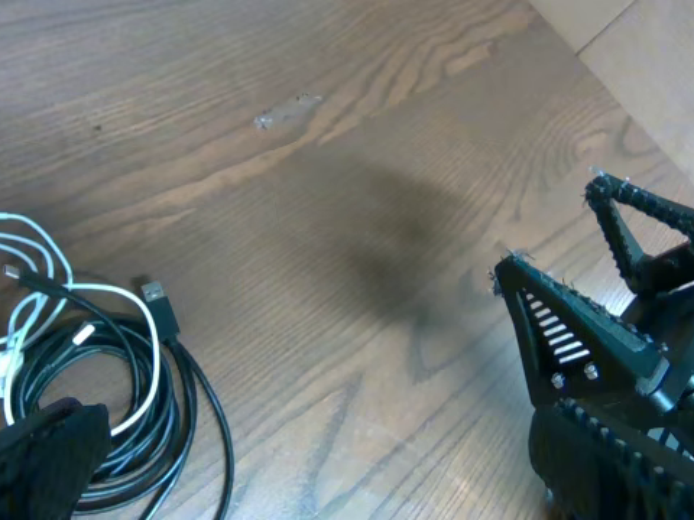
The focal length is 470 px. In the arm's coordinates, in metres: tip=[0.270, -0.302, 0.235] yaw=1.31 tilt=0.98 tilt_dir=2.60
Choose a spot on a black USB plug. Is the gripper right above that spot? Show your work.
Black USB plug: pixel (153, 295)
Spot straight below the gripper: (175, 470)
Offset right in the picture ≈ -0.030 m
Offset up in the picture ≈ 0.106 m
Picture right, in the arm's axes = (cos(yaw), sin(yaw)) = (cos(1.31), sin(1.31)) = (0.258, 0.966)
Picture up, in the arm's axes = (-sin(yaw), cos(yaw)) = (-0.966, 0.258)
Move = offset right * picture right + offset up * picture up = -0.030 * (0.258, 0.966) + 0.106 * (-0.966, 0.258) = (-0.110, -0.002) m
New position = tip + move = (0.270, -0.302) + (-0.110, -0.002) = (0.160, -0.304) m
Length of the move = sqrt((-0.110)^2 + (-0.002)^2) = 0.110 m
Lined up (within 0.02 m)? 0.110 >= 0.02, so no
